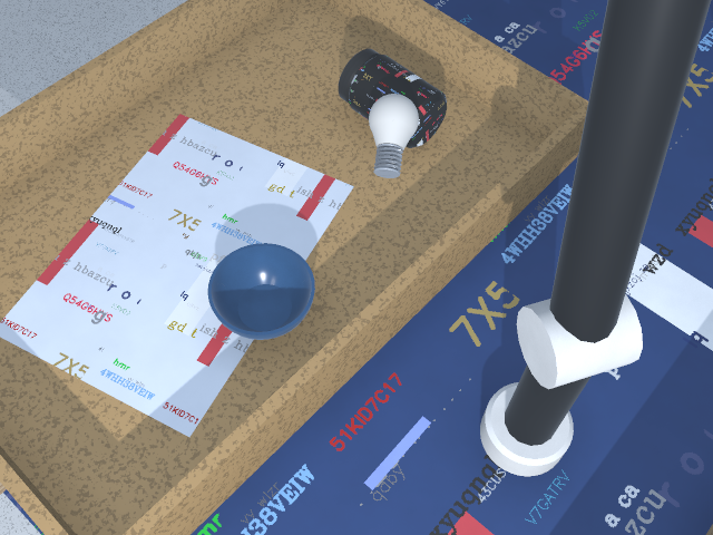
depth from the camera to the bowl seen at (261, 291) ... 72.2 cm
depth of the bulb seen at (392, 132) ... 73.3 cm
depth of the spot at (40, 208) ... 77.3 cm
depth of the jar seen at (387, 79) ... 78.5 cm
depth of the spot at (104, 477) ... 63.2 cm
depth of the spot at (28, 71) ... 176.6 cm
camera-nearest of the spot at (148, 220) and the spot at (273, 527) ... The spot at (273, 527)
